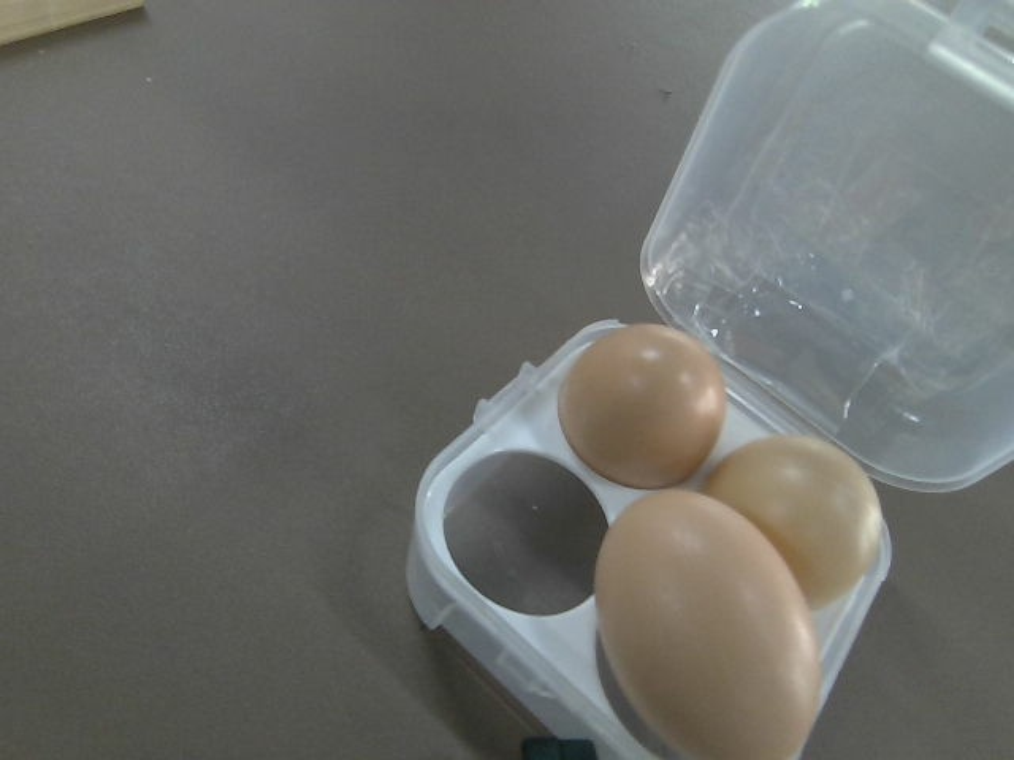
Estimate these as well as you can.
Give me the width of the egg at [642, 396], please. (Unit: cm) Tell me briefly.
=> The physical width of the egg at [642, 396] comes out to 4.2 cm.
